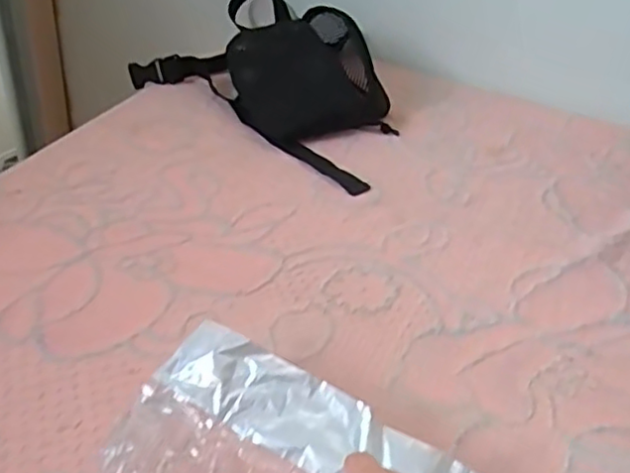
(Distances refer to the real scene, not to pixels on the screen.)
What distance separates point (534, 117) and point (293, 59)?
0.959 feet

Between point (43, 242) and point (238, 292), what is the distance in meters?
0.162

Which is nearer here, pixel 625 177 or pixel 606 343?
pixel 606 343

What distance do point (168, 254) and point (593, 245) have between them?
0.371 m

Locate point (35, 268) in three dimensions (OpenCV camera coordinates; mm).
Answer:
(-210, 24, 494)

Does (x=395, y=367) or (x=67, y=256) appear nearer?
(x=395, y=367)

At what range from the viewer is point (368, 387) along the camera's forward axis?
1.439 ft

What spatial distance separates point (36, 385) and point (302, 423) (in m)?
0.172

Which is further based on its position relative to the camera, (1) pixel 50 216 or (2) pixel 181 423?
(1) pixel 50 216

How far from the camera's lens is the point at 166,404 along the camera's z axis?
0.377 m

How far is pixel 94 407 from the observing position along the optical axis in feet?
1.332

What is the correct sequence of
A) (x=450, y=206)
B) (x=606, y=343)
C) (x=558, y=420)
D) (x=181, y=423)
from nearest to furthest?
(x=181, y=423), (x=558, y=420), (x=606, y=343), (x=450, y=206)

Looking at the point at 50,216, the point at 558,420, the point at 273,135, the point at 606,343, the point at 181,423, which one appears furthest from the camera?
the point at 273,135

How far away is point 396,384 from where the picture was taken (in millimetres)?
445

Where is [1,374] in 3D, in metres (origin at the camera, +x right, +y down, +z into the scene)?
(-0.199, 0.087, 0.418)

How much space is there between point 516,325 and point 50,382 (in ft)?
1.085

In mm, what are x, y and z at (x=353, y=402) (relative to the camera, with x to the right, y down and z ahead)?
(22, 94, 376)

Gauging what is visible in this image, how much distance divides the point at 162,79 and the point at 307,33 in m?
0.184

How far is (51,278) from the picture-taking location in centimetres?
49.0

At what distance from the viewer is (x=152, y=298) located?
48.3cm

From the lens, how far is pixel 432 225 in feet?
1.946

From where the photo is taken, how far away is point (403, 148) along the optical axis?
27.68 inches

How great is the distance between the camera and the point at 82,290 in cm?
48.2
